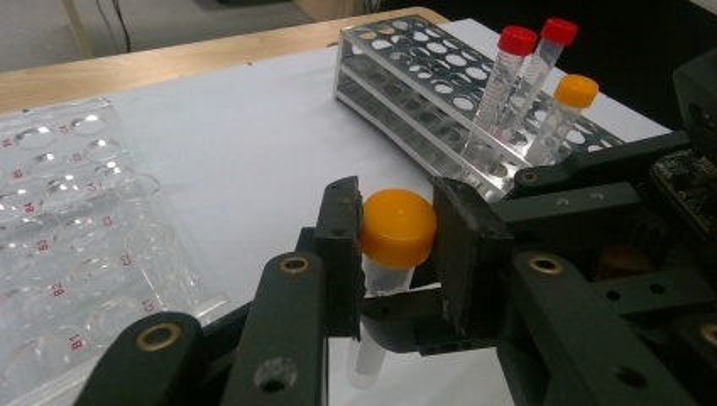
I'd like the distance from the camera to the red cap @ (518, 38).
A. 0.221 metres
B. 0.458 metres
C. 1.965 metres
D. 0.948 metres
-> A
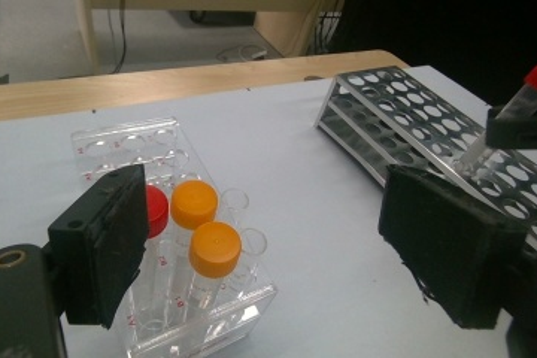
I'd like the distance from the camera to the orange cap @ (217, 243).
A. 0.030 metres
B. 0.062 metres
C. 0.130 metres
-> C
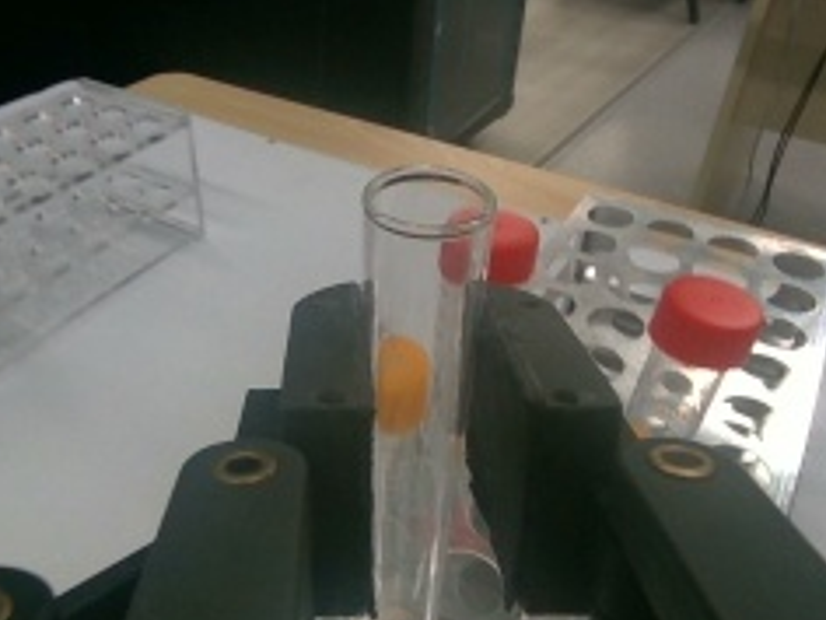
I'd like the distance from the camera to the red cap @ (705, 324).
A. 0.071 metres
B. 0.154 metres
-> B
